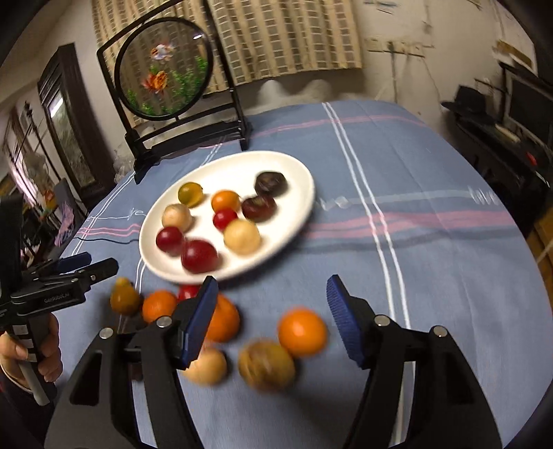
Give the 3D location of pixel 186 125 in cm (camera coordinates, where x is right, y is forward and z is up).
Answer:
(-54.1, 113.0, 61.8)

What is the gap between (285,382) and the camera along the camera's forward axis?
0.114 metres

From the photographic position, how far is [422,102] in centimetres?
81.8

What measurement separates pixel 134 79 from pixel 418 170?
26.75 inches

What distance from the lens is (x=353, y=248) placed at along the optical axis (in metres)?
0.206

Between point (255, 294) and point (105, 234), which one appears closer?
point (255, 294)

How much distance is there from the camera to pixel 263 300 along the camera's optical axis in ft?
0.637

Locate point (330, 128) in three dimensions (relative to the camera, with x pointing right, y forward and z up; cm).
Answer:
(12.2, 40.9, 20.7)

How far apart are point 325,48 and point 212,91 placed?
0.566 meters

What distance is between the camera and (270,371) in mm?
115

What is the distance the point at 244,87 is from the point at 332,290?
115.8cm

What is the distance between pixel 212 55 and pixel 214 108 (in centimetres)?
14.5

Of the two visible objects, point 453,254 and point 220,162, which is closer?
point 453,254

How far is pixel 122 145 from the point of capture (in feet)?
4.079

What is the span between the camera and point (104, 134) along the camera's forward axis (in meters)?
1.169

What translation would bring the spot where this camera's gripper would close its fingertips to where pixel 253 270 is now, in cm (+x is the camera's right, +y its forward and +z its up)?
(-2.2, 9.1, -1.1)

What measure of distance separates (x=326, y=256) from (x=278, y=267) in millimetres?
50

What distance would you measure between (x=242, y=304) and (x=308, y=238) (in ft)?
0.329

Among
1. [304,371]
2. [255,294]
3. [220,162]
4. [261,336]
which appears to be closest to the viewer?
[304,371]

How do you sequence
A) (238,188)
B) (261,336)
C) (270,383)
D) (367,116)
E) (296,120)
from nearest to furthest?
(270,383) < (261,336) < (238,188) < (367,116) < (296,120)

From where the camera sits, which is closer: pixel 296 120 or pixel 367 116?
pixel 367 116

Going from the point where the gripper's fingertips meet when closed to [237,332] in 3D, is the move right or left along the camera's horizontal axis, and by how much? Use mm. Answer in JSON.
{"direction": "left", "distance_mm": 34}

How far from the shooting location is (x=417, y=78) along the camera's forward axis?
73.1 cm

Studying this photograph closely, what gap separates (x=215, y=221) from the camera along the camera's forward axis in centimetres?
25.3

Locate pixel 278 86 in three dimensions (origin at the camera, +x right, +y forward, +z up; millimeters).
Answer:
(24, 933, 724)

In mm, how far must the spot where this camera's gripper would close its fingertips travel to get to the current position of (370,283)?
100

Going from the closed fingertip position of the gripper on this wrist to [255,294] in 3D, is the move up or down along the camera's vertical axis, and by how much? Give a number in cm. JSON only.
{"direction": "down", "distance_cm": 3.1}
